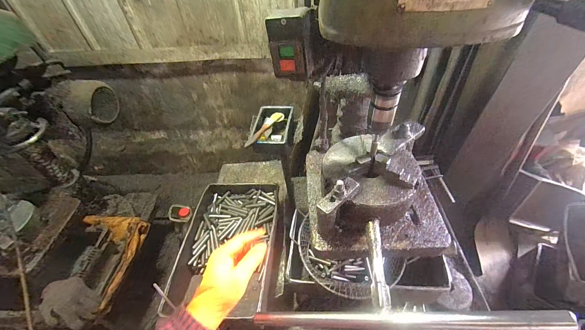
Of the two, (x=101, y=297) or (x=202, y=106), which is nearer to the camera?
(x=101, y=297)

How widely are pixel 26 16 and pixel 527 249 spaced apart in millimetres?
2756

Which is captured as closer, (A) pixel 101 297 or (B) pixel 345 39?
(B) pixel 345 39

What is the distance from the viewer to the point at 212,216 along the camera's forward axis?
93.6 cm

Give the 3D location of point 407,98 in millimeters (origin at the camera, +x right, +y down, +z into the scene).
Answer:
(586, -337, 1298)

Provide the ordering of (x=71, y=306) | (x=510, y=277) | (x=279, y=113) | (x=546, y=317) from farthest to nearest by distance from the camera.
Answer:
(x=510, y=277), (x=71, y=306), (x=279, y=113), (x=546, y=317)

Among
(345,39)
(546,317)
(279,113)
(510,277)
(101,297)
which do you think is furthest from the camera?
(510,277)

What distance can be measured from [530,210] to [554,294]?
0.669 m

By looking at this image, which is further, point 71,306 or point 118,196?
point 118,196

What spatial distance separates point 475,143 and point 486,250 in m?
0.759

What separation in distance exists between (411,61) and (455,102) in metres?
1.174

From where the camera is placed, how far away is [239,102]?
1.508m

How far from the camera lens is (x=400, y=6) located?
0.775ft

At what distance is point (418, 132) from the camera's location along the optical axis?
572 mm

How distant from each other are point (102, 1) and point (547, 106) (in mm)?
1797

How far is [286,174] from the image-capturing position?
5.486 ft

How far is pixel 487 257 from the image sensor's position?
4.648 ft

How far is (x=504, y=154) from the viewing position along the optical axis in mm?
1162

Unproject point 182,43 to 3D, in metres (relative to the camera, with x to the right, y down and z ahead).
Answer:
(-0.522, -0.575, 1.216)

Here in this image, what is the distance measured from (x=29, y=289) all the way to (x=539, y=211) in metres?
2.407

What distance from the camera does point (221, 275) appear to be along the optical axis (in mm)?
401

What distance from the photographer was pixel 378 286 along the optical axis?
0.405m

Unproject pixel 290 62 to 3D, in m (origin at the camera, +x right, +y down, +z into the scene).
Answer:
(-0.004, -0.156, 0.390)
